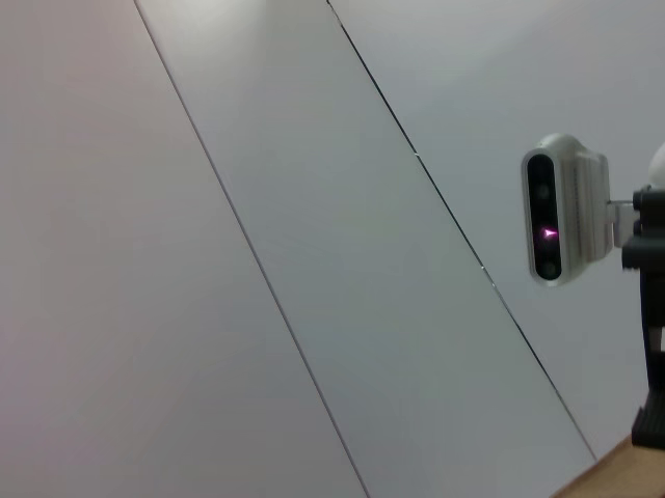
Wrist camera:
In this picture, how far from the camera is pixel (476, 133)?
92.4 centimetres
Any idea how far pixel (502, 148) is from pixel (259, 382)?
53.5 centimetres
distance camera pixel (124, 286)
51.2 centimetres
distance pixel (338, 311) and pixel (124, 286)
24.0 centimetres
